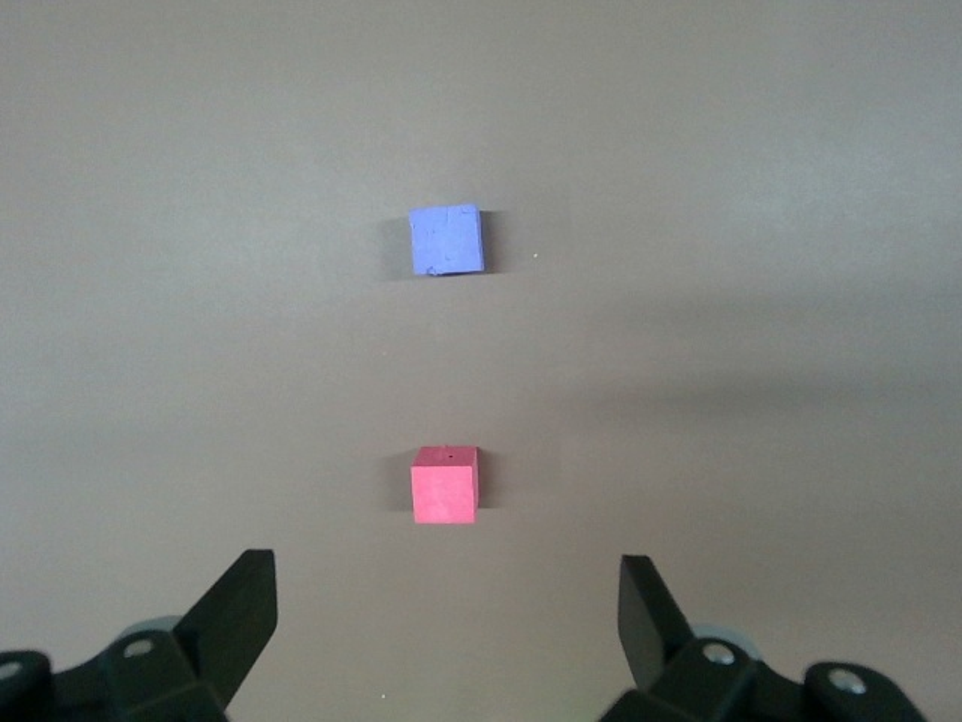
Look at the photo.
[request] TCP to the purple-blue cube at x=445, y=232, side/vertical/depth components?
[reply] left: 2.6 cm, up: 15.1 cm and forward: 37.3 cm
[request] What is the projected distance from the fingertips to the pinkish-red cube at x=442, y=470 along the approach direction?
[reply] 39.5 cm
[request] Relative to the gripper, how far over to the left or right is the pinkish-red cube at x=442, y=470?
[reply] left: 3.2 cm
